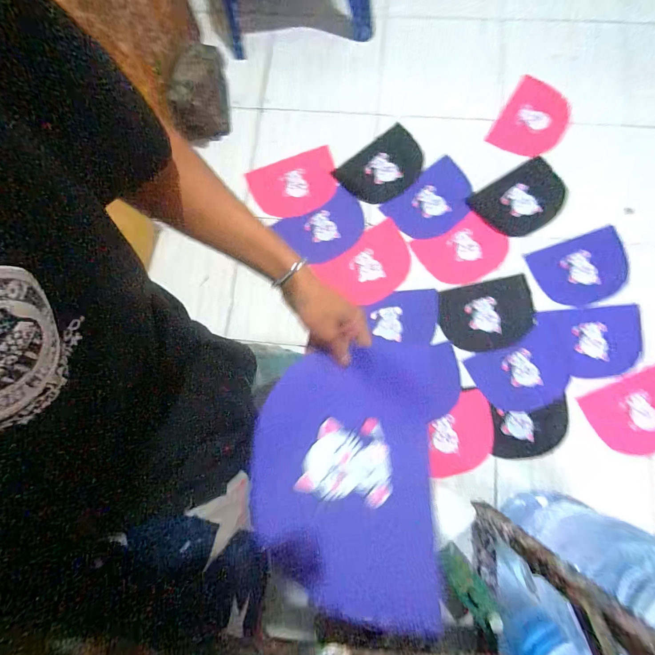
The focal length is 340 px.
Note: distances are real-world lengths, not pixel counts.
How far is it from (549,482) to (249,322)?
990mm

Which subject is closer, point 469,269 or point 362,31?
point 469,269

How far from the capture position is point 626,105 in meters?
1.557

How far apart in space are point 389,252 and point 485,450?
2.089ft

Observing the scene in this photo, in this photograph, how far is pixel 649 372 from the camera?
962 millimetres

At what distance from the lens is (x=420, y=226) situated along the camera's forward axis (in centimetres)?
108.8

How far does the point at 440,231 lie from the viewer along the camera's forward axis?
1080mm

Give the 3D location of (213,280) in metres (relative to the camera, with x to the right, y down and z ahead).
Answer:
(-0.376, -0.155, 1.121)

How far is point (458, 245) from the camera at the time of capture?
1.064 metres

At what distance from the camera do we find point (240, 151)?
4.287 feet

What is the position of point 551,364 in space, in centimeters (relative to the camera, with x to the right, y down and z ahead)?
(65.0, 10.6, 98.9)

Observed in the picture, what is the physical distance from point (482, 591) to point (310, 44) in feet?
6.223

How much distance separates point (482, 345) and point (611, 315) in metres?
0.382

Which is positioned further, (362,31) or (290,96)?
(290,96)

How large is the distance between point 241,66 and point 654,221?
153.2 cm

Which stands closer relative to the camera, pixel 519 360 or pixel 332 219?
pixel 519 360

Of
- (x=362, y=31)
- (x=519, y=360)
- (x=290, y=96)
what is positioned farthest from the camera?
(x=290, y=96)

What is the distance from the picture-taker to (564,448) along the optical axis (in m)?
0.930

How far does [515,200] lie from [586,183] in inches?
9.19

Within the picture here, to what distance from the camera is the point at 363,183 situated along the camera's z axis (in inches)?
44.21

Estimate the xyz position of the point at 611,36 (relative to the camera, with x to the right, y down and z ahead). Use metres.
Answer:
(1.165, -1.196, 1.402)

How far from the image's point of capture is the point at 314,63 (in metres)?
1.498

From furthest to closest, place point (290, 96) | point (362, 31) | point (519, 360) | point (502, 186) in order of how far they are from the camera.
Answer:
point (290, 96) → point (362, 31) → point (502, 186) → point (519, 360)
